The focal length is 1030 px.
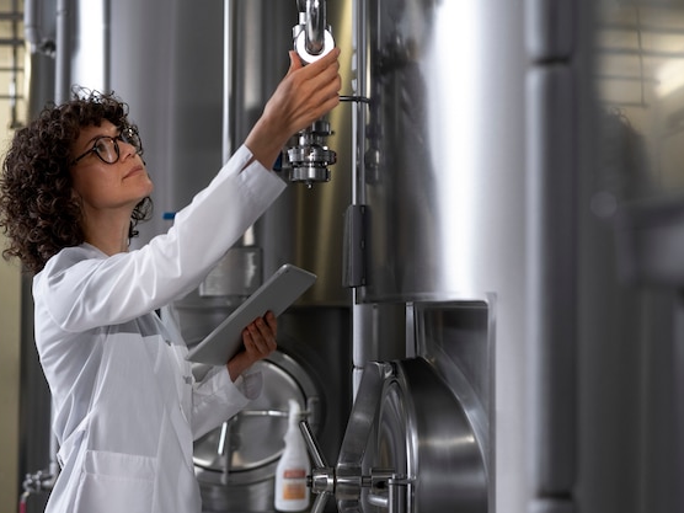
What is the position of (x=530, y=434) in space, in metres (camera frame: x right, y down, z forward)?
(0.17, 0.16, 0.93)

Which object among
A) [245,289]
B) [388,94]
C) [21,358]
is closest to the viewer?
[388,94]

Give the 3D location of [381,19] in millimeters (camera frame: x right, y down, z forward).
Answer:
(52, -309, 1333)

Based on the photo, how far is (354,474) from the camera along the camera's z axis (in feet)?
4.09

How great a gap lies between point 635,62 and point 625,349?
0.23 m

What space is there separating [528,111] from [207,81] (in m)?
1.17

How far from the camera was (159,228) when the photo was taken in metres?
1.99

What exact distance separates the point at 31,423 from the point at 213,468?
2.00ft

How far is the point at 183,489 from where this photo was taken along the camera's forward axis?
4.47 feet

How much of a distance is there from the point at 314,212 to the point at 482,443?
39.6 inches

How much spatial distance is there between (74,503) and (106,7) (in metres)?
1.12

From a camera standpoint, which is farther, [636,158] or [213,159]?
[213,159]

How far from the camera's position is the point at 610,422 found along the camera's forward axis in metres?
0.85

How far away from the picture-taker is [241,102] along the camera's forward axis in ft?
6.51

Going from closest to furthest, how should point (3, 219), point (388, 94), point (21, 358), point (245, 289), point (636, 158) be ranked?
point (636, 158)
point (388, 94)
point (3, 219)
point (245, 289)
point (21, 358)

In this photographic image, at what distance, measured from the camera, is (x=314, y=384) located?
207 centimetres

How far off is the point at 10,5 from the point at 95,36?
126cm

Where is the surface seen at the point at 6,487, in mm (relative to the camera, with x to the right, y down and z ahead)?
(-1030, 710, 3134)

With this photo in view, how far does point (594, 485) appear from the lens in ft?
2.83

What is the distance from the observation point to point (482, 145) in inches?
40.5

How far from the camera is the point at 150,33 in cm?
202

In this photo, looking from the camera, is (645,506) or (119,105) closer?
(645,506)

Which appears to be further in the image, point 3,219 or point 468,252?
point 3,219
